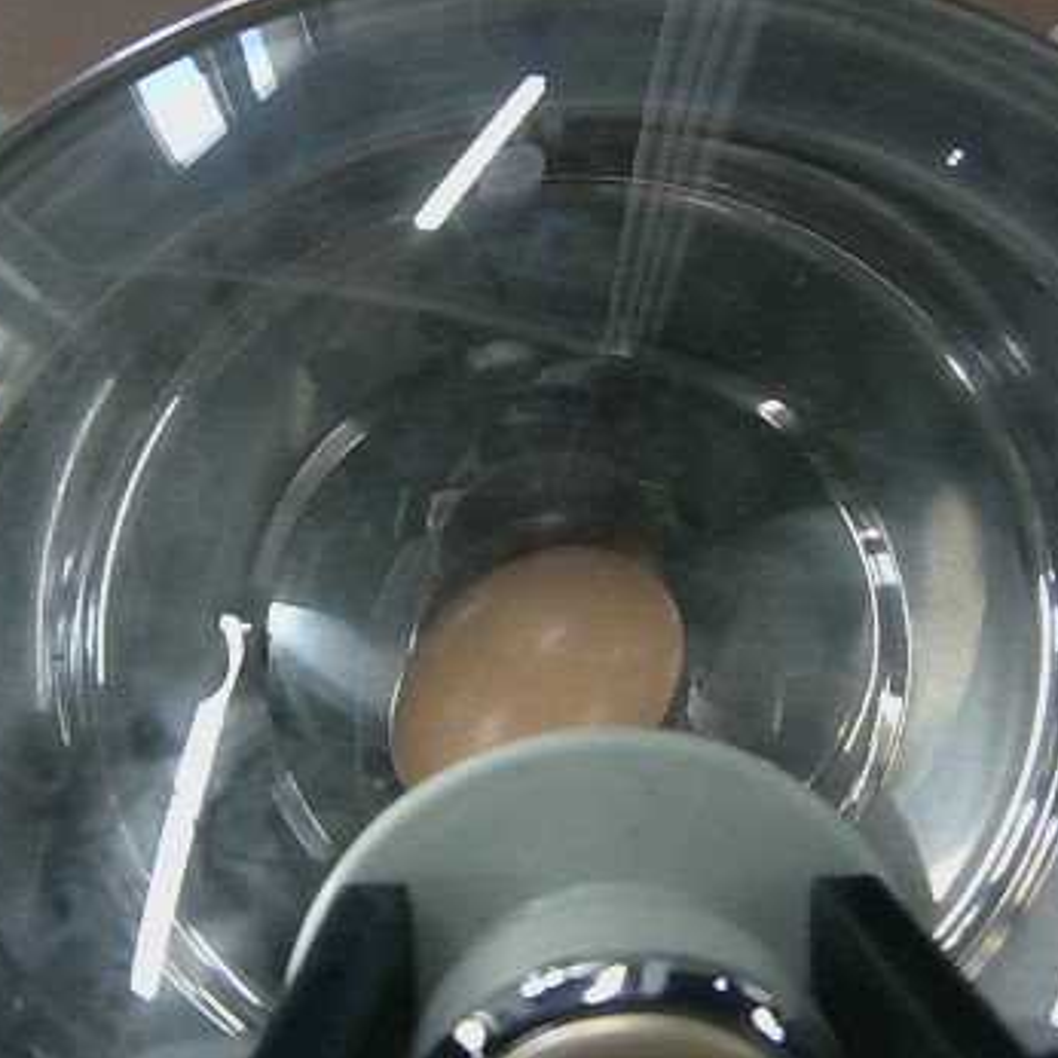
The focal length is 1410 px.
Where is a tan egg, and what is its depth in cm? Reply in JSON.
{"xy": [564, 640], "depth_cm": 26.0}
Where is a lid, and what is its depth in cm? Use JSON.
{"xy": [747, 276], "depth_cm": 23.3}
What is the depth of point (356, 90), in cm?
19.0
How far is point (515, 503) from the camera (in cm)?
26.5
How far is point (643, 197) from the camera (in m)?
0.22
